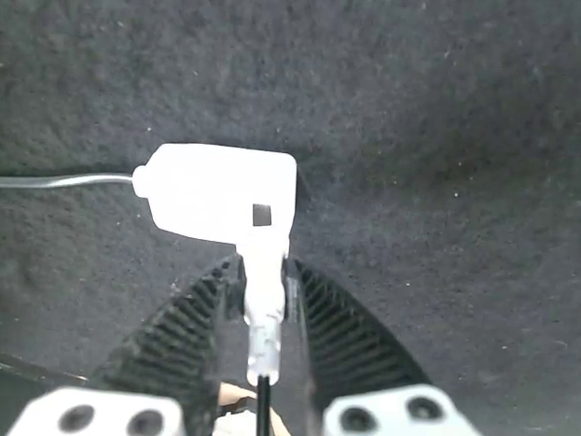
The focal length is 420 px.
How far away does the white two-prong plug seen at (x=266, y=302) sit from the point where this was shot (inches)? 4.7 inches
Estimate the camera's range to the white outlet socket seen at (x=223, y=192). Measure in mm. 139 millimeters
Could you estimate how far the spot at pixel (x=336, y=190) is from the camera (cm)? 15.3 centimeters
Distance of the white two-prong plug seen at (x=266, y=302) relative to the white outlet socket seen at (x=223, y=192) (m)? 0.040 meters
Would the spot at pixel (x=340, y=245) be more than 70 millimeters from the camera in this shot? yes
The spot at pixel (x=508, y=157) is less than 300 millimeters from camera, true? yes
